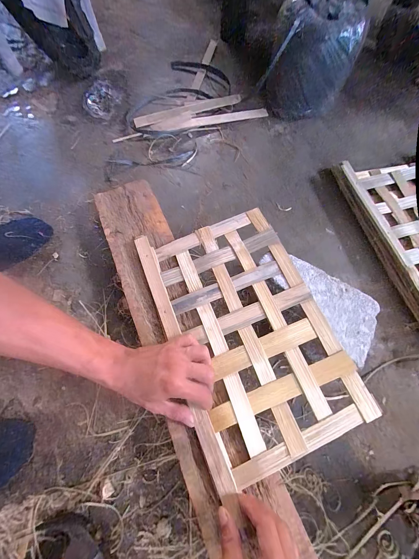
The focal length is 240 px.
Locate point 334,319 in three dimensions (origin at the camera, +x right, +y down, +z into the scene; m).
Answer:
(0.188, 0.059, 0.358)

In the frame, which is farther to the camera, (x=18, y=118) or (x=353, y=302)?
(x=18, y=118)

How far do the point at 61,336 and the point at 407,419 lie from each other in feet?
1.67

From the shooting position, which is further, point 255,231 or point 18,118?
point 18,118

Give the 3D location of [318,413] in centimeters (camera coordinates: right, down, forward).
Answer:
(14.3, 17.4, 31.7)

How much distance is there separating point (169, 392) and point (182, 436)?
83mm

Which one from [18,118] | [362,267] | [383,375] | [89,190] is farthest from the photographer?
[18,118]

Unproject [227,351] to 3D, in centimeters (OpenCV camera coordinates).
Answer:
(2.6, 10.3, 34.9)

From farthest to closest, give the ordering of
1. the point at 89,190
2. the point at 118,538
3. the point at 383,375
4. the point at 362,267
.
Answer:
the point at 89,190
the point at 362,267
the point at 383,375
the point at 118,538

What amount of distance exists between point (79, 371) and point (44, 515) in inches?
9.08

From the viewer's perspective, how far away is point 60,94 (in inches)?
23.67

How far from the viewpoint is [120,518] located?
1.077 feet

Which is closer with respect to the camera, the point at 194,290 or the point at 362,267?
the point at 194,290

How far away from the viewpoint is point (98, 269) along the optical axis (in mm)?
459

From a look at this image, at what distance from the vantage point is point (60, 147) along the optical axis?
0.56m

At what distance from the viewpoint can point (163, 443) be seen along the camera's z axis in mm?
357

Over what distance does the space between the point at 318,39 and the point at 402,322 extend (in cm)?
57.7

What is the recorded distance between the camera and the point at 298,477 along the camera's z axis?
13.42 inches

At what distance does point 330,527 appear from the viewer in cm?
32.2

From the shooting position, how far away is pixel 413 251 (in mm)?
426

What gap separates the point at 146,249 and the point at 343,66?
1.921 ft

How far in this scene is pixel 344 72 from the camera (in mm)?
517

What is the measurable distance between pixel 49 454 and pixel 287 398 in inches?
13.67
